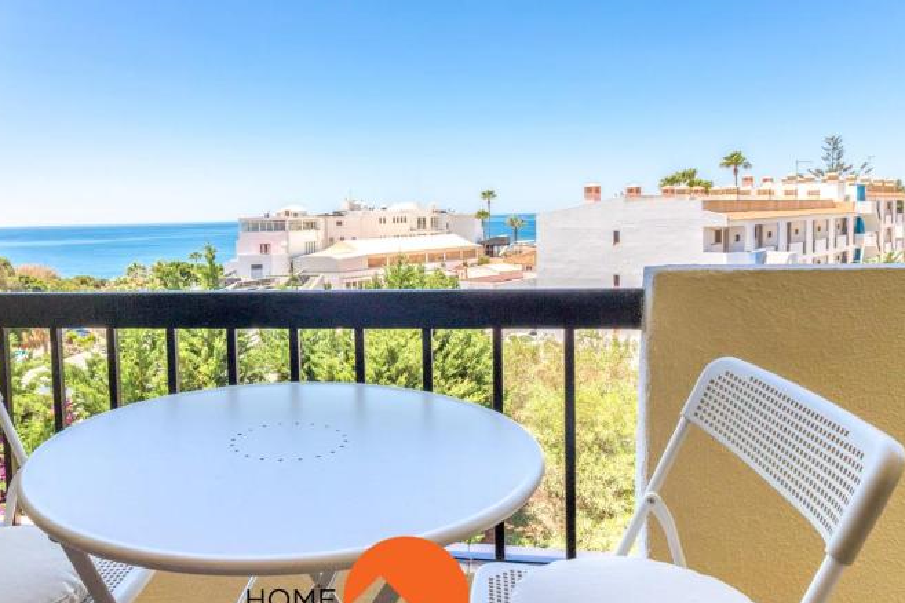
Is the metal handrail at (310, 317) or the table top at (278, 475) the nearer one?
The table top

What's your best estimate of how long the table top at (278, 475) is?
Around 2.3 ft

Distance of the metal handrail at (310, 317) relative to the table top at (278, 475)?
Around 1.9 ft

